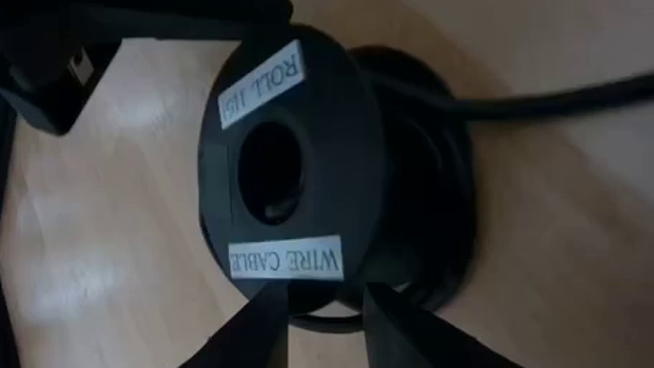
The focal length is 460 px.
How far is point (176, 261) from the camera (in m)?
0.214
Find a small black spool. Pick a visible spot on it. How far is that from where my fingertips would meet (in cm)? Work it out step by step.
Where the fingertips would meet: pixel (333, 303), depth ≈ 11.0 cm
Small black spool: pixel (342, 161), depth ≈ 9.7 cm
Ahead = object depth − fingertip depth = 9.7 − 11.0 = -1.3 cm
Right of the fingertips ≈ 0.1 cm
Down from the fingertips ≈ -3.2 cm
Straight-line distance = √(ahead² + right² + down²) = √((-1.3)² + 0.1² + (-3.2)²) = 3.5 cm
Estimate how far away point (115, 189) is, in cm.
26.3
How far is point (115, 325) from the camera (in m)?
0.273
